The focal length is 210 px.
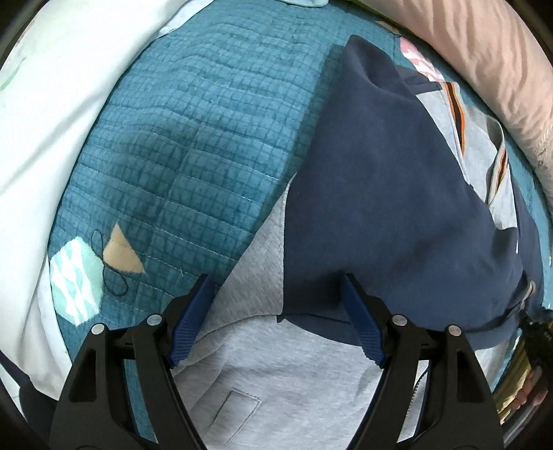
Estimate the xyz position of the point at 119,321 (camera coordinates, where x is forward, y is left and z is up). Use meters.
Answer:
(0.097, 0.102, -0.063)

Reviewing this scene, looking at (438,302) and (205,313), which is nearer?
(205,313)

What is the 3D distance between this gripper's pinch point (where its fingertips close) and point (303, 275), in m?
0.030

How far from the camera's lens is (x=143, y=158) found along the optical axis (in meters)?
0.106

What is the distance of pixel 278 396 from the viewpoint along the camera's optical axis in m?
0.097

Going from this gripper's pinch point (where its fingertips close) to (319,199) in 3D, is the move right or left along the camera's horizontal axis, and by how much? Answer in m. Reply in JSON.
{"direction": "right", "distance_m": 0.022}

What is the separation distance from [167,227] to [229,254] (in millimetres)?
37

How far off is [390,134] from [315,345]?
0.453 feet

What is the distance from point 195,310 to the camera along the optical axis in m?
0.078

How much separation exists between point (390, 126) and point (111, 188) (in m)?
0.186

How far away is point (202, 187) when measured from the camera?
0.107 metres

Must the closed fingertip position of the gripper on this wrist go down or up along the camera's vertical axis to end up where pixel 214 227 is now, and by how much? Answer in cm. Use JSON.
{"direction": "up", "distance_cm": 3.2}

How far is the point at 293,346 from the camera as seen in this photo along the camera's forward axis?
0.101 metres

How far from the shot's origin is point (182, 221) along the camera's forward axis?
0.105 meters

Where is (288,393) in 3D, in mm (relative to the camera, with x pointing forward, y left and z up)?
(98, -7, -103)

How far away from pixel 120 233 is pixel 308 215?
10.9cm

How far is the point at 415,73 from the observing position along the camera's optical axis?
0.428 ft

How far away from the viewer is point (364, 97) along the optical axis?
0.115m

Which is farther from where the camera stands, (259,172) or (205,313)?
(259,172)

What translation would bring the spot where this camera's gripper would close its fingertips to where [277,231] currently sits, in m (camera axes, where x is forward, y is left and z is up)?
(-0.024, -0.001, 0.031)

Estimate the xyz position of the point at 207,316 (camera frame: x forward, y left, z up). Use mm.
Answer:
(98, 36, -49)

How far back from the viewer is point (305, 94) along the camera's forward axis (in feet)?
0.390

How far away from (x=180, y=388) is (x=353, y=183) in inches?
6.34

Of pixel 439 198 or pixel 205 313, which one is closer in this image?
pixel 205 313

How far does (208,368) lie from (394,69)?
24.5cm
